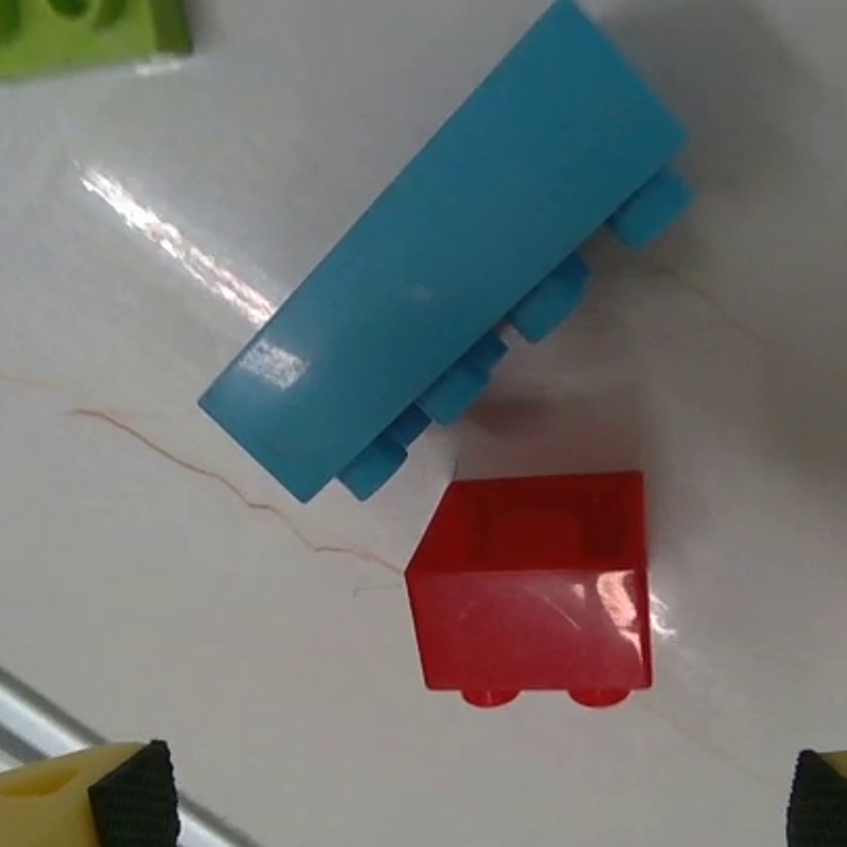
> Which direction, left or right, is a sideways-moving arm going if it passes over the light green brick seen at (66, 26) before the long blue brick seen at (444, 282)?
right
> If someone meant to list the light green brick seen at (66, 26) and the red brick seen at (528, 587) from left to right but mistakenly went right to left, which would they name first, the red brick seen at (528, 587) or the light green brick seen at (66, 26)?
the red brick
